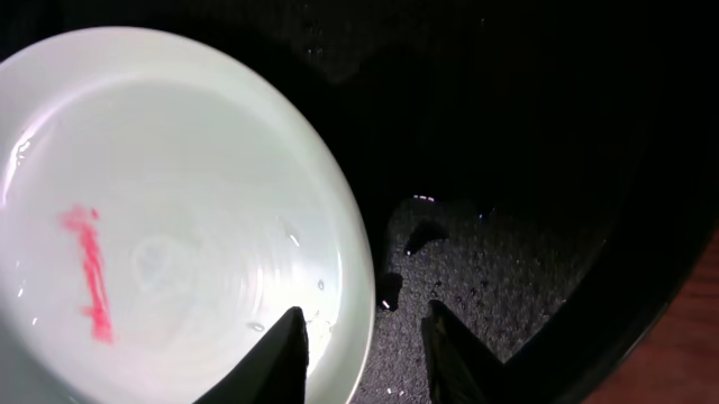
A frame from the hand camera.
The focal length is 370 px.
Query: What's the sideways correction so the jaws line up with the plate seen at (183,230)? Give it in cm. Round it.
Result: Left: 7 cm
Query: How far does the arm still need to advance before the fingertips are even with the plate? Give it in cm. Round it.
Result: 6 cm
